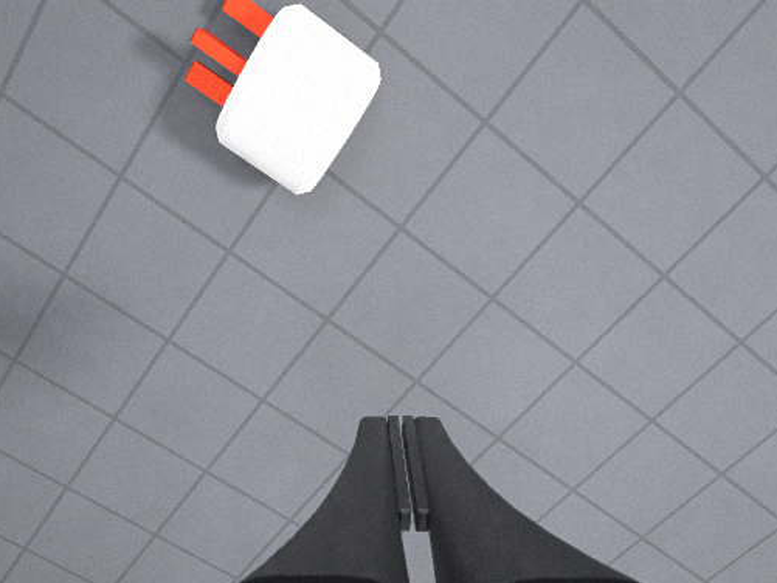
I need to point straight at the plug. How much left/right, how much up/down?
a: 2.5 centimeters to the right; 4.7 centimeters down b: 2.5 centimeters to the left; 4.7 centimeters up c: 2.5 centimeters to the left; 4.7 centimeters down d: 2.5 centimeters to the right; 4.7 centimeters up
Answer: b: 2.5 centimeters to the left; 4.7 centimeters up
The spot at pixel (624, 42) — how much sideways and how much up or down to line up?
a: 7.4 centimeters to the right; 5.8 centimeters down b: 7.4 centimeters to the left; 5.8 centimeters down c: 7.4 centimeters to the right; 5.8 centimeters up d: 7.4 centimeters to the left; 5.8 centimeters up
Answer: c: 7.4 centimeters to the right; 5.8 centimeters up
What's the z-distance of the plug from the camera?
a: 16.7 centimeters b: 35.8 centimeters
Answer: a: 16.7 centimeters
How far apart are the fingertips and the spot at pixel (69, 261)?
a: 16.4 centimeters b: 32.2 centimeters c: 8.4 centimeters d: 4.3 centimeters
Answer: a: 16.4 centimeters
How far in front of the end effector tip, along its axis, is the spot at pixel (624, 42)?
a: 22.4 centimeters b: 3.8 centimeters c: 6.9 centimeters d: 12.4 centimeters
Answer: d: 12.4 centimeters
